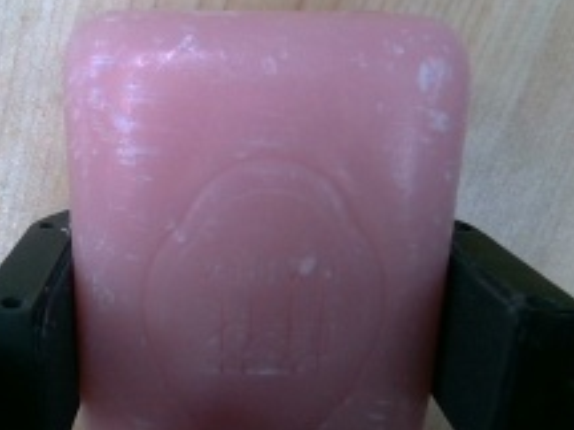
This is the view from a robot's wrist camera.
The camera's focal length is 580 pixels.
(1) What depth does the camera see pixel (213, 269) at? Use meters. Leave out the unit.
Solution: 0.08
(2) If I'm looking through this camera, how far away is pixel (450, 104)? Use meters. Leave out the unit.
Solution: 0.08
(3) distance from camera to pixel (482, 131)? Use meters. Leave out the unit.
Solution: 0.11
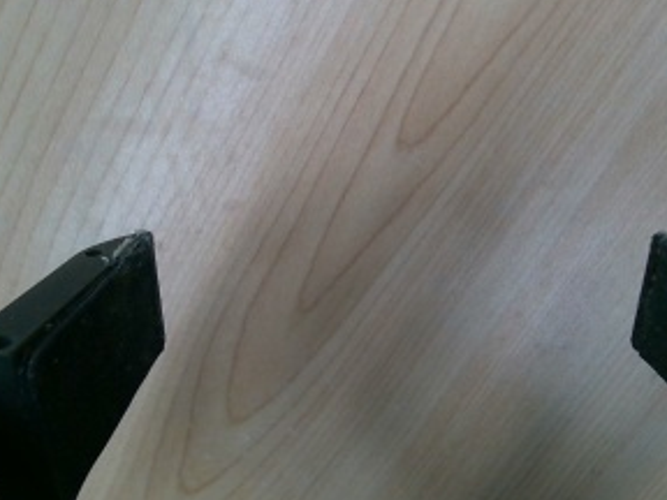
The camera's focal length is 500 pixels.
(4) What depth does the camera see pixel (559, 353) at? Use meters. Leave out the unit.
Solution: 0.14
(5) If I'm looking through this camera, how far away is pixel (35, 468)? Use meters. Leave out the unit.
Solution: 0.06
(6) distance from camera to pixel (82, 265)? Use meters. Leave out the unit.
Solution: 0.08
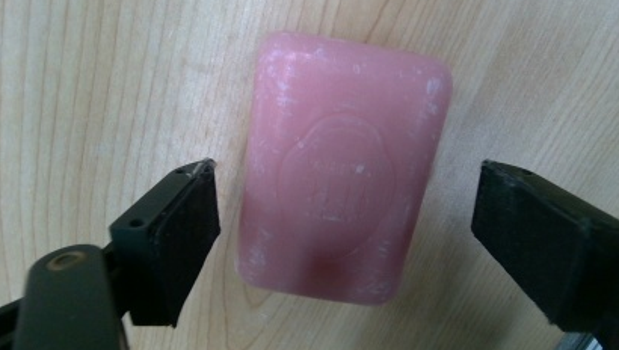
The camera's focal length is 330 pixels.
(7) What depth does the camera see pixel (142, 26) at? Use meters. Leave out the unit.
Solution: 0.11
(8) If I'm looking through this camera, how far away is pixel (296, 275)? Use meters. Leave out the unit.
Solution: 0.10
(9) distance from camera to pixel (249, 32)? Use meters. Leave out the unit.
Solution: 0.11
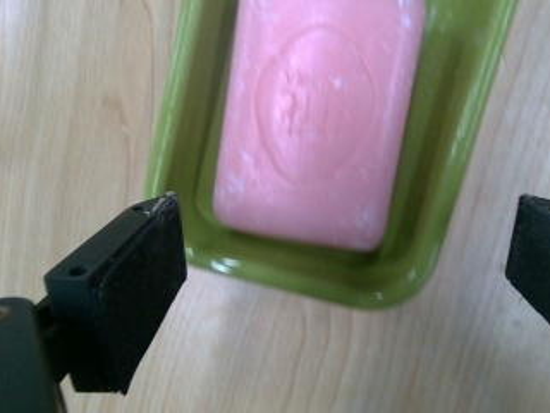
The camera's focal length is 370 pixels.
(10) What depth does the camera see pixel (179, 317) at? Use meters. Leave out the unit.
Solution: 0.16
(11) If I'm looking through this camera, how far away is pixel (289, 97)? Use meters. Leave out the unit.
Solution: 0.10
(12) distance from camera to pixel (102, 102)? Use meters. Leave out the unit.
Solution: 0.15
